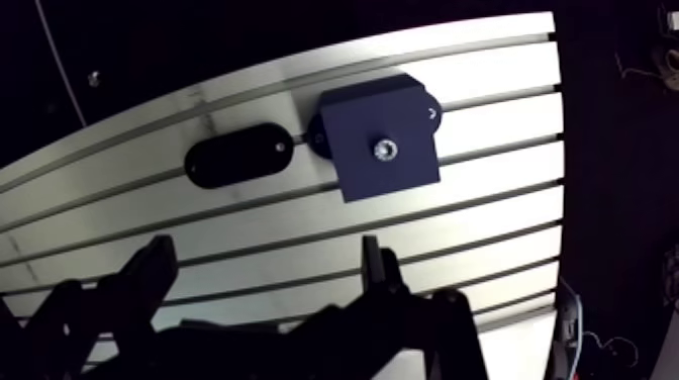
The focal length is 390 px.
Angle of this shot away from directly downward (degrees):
24
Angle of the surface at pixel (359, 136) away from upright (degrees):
89
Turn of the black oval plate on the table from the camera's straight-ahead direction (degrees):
79
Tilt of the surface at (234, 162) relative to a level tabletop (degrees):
5
